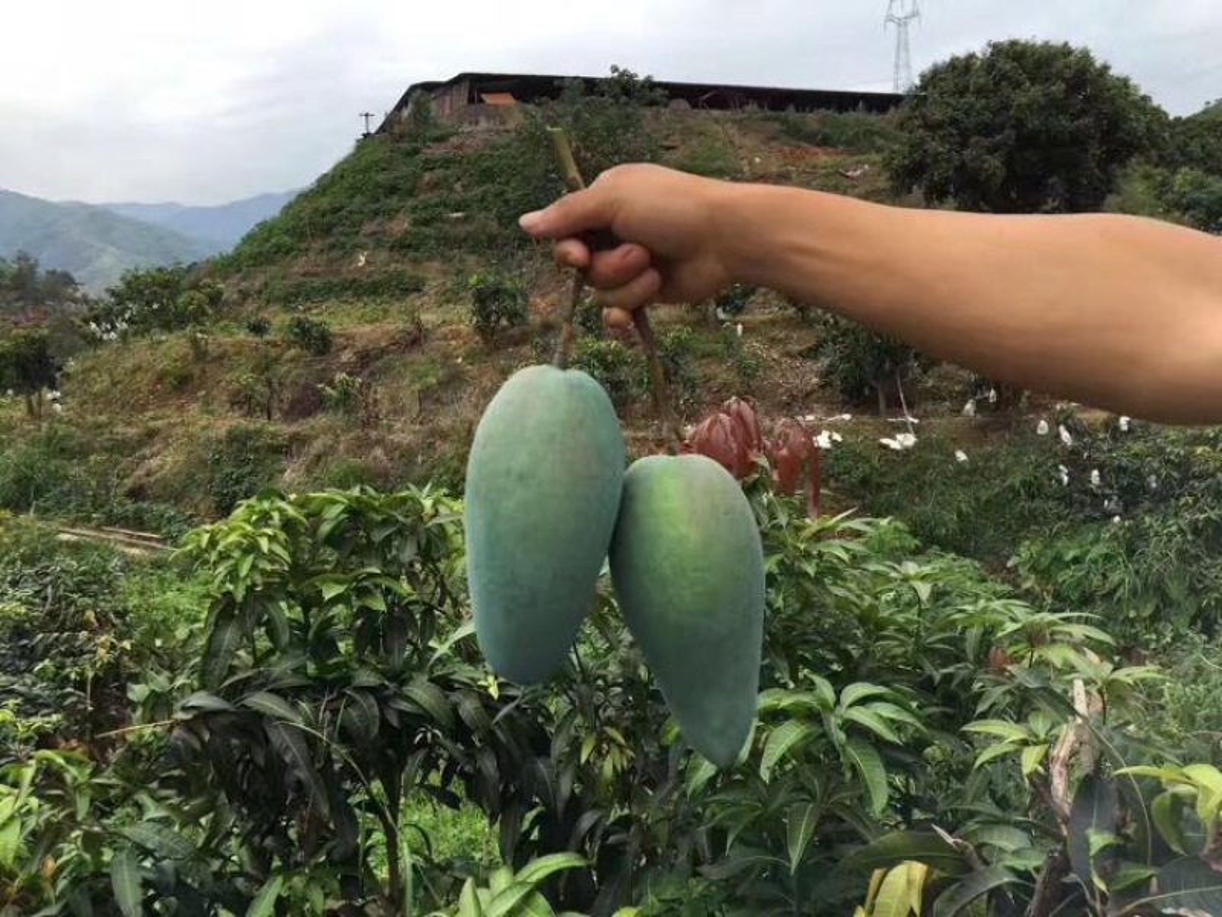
Query: From end to end, how long is the mango stem near [639, 314]? Roughly is fine. Write numbers in words.
Result: Eighteen centimetres.
Query: Check whether the large green mango near [541, 515] measures more than 16 centimetres from side to side. Return a boolean.
Result: False
Query: The large green mango near [541, 515] — how long is it? Roughly is fine. Write numbers in words.
Result: Sixteen centimetres.
Query: Can you measure the large green mango near [541, 515] to the mango stem near [639, 314]? Roughly is fine. Write numbers in words.
Result: Thirteen centimetres.
